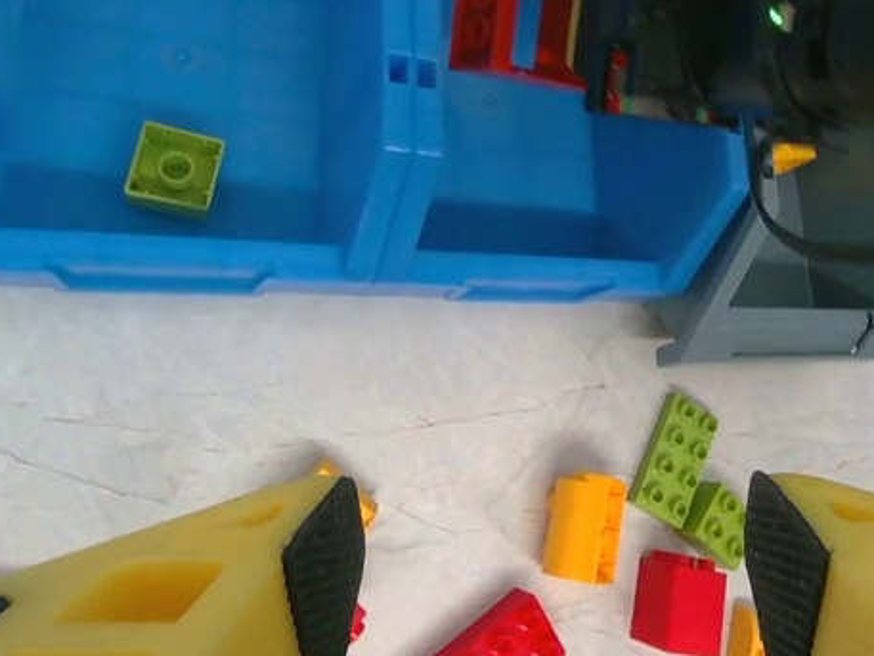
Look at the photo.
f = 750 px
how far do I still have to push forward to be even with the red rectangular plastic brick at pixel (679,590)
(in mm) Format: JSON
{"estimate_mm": 176}

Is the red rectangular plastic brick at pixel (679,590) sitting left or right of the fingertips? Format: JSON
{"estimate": "right"}

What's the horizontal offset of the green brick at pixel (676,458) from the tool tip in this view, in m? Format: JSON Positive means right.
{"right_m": 0.068}

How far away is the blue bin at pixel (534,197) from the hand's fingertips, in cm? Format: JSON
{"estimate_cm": 31.8}

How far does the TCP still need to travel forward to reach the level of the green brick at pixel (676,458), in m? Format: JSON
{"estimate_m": 0.236}

